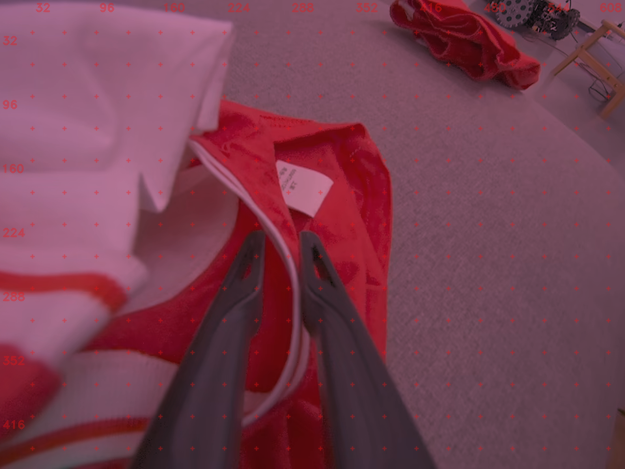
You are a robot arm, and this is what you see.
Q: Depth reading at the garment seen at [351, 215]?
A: Approx. 15.3 centimetres.
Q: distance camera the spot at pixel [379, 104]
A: Approx. 25.1 centimetres.
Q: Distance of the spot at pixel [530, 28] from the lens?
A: Approx. 229.2 centimetres.
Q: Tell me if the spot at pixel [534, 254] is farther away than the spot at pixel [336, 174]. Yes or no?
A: Yes.
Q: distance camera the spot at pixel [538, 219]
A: Approx. 24.8 centimetres.
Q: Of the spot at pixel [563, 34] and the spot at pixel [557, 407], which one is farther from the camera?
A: The spot at pixel [563, 34].
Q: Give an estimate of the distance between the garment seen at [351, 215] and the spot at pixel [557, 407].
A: Approx. 14.2 centimetres.
